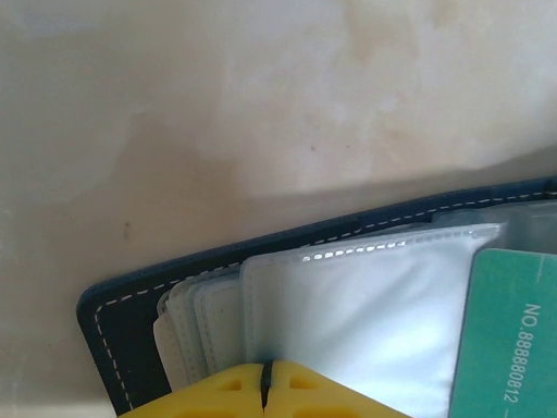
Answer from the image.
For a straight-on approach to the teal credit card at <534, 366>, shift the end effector 5.8 cm to the right and 0.6 cm up.
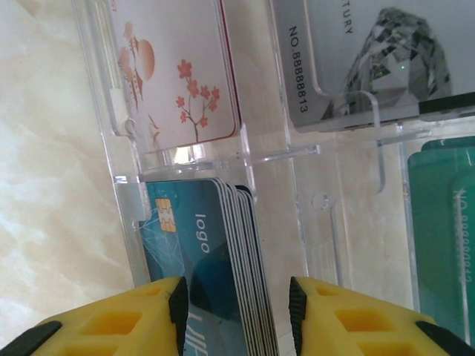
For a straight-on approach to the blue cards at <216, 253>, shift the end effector 0.6 cm to the left and 2.1 cm up.
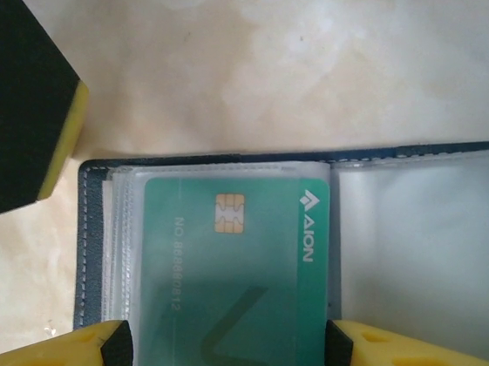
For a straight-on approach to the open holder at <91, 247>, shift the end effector 4.9 cm to the left and 0.6 cm up.
